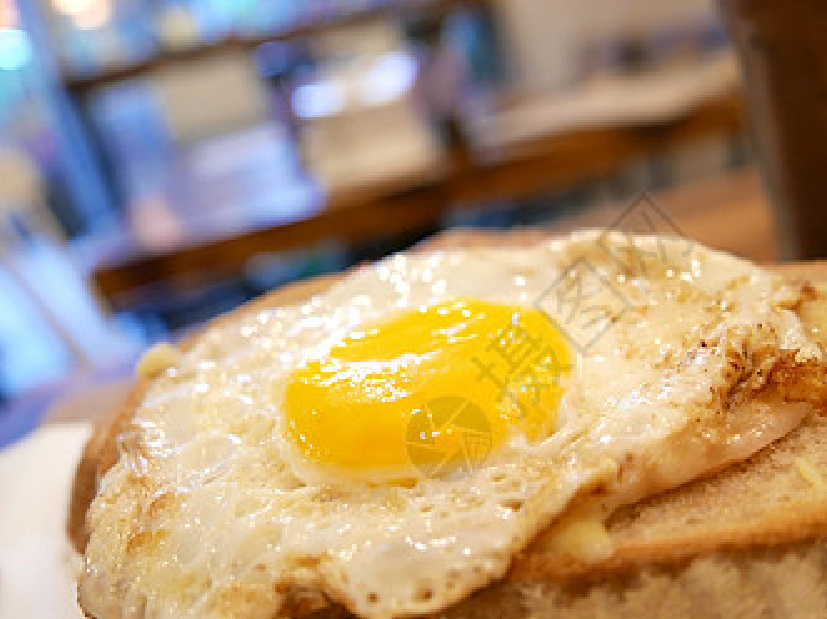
If I'm looking through this camera, how far away is the egg yolk at <428, 390>, in cm?
about 16.1 cm
distance from camera to the sunny side up egg at <430, 433>, in cm?
about 15.4 cm
More than 26 cm between the camera and the bread crust at <738, 555>? Yes or no?
no
